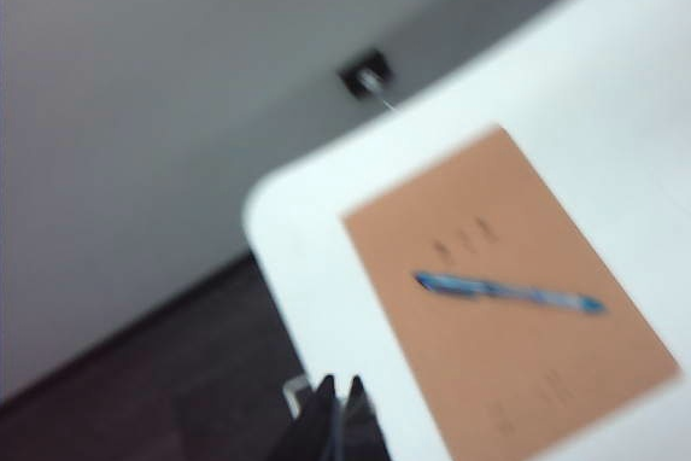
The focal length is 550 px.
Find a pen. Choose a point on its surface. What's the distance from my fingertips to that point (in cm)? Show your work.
Where the fingertips would meet: at (340, 397), depth: about 9.5 cm
Pen: at (444, 284), depth: about 47.1 cm
Ahead = object depth - fingertip depth = 47.1 - 9.5 = 37.6 cm
Right of the fingertips: about 5.3 cm
Down from the fingertips: about 5.4 cm
Total distance = sqrt(ahead^2 + right^2 + down^2) = sqrt(37.6^2 + 5.3^2 + 5.4^2) = 38.4 cm
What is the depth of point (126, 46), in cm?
75.6
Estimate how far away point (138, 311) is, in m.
1.29
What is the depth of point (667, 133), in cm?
47.4
